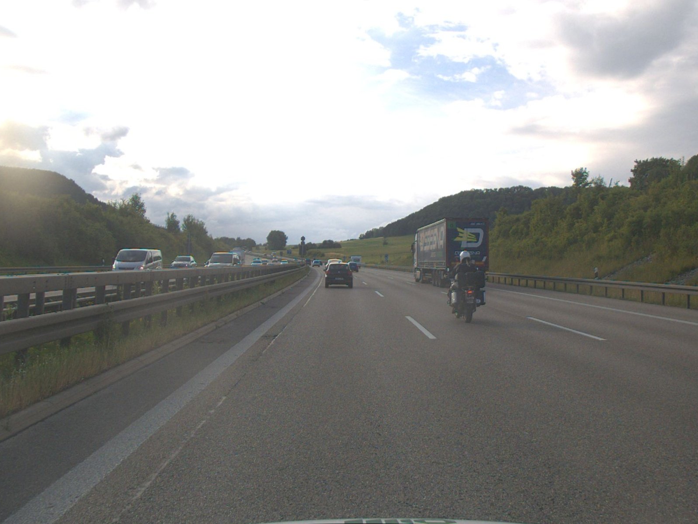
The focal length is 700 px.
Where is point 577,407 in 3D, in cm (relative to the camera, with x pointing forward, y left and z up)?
(754, -246, -149)

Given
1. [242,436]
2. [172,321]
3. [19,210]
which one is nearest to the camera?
[242,436]

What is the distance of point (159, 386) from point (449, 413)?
364cm

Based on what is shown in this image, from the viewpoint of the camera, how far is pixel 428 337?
14335mm

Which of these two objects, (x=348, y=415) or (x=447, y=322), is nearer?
(x=348, y=415)

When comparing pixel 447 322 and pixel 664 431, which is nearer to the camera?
pixel 664 431

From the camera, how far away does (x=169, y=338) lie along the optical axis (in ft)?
40.6

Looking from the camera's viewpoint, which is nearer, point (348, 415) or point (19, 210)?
point (348, 415)

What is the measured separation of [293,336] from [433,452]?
8941 millimetres

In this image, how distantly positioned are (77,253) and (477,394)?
6656cm

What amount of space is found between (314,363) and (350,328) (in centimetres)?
541

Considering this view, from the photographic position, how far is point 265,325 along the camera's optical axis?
661 inches

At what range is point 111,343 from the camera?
968 cm

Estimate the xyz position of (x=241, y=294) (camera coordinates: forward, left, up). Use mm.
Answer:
(24501, 3716, -1094)

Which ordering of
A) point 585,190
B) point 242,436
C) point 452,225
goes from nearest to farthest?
point 242,436 → point 452,225 → point 585,190

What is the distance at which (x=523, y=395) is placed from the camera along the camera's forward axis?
8.12 meters

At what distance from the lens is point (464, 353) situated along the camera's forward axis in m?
12.1

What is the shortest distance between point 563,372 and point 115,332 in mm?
7210

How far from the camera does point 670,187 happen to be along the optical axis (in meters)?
56.0

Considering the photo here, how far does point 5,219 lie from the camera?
55.5 metres

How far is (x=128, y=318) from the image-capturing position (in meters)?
11.0

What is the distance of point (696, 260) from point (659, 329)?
2378 centimetres

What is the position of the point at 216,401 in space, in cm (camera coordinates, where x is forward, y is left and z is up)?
(779, 146, -146)
